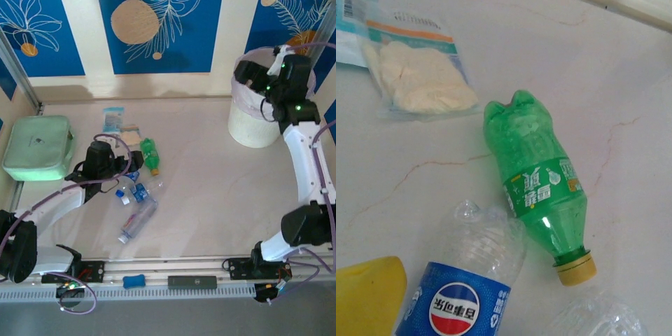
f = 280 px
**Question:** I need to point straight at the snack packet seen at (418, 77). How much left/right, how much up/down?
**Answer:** 10.8 centimeters left and 3.9 centimeters up

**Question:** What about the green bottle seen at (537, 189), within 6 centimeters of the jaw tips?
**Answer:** no

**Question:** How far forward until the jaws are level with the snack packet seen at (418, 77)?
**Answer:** around 18.1 centimeters

